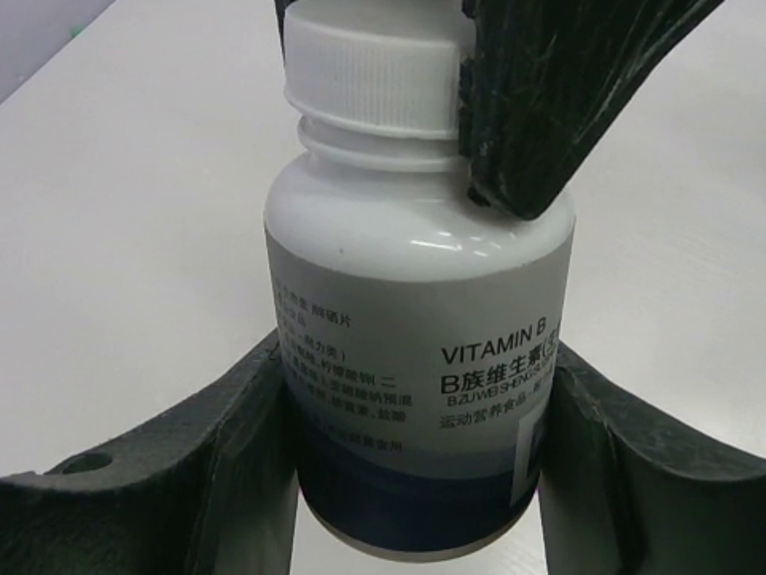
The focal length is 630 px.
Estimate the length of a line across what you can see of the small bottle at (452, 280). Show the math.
Physical size ≈ 4.5 cm
Endpoints: (269, 261), (562, 292)
Apparent size = √((562 − 269)² + (292 − 261)²) = 295 px
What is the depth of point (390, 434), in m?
0.096
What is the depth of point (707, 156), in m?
0.502
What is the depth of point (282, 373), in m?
0.115
